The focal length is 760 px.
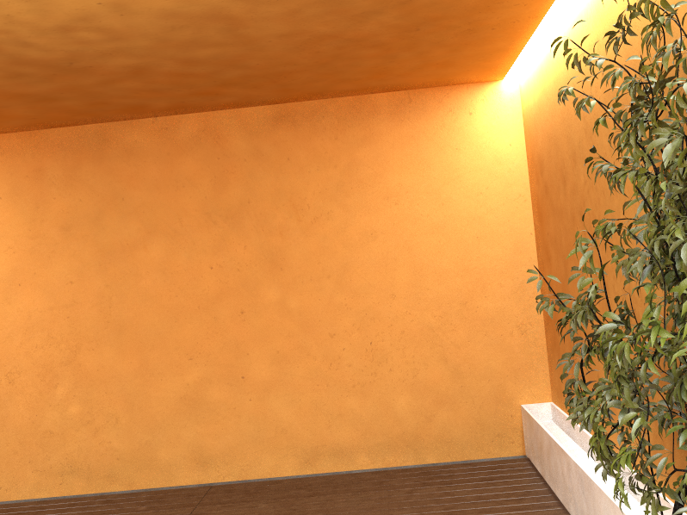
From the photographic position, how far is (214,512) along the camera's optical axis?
5370 millimetres

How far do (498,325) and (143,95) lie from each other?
323 centimetres

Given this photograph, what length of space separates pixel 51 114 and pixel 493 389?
13.3 ft

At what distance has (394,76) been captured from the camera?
563 centimetres

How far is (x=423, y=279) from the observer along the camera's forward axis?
20.1ft

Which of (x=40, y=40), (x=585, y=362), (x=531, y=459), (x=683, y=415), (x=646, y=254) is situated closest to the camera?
(x=646, y=254)

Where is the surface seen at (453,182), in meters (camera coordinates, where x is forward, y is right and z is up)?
(6.12, 0.88, 0.61)

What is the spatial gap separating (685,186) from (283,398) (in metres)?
4.40

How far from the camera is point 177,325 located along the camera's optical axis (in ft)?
20.4

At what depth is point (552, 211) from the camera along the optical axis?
5.39 meters

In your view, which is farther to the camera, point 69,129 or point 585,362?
point 69,129

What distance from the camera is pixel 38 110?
18.5 feet

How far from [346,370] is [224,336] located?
3.38 ft

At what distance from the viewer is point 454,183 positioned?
6.12 meters

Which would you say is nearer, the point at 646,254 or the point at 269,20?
the point at 646,254

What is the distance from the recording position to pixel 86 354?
6268 millimetres

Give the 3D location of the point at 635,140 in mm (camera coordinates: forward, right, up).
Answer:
(2559, 986, 394)

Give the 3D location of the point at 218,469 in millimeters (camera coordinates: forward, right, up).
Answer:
(6204, -1012, -1715)

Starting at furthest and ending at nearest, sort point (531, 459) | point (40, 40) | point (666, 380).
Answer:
point (531, 459)
point (40, 40)
point (666, 380)

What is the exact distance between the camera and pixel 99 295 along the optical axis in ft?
20.6

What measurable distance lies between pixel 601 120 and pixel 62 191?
4.82 meters

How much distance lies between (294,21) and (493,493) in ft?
10.9
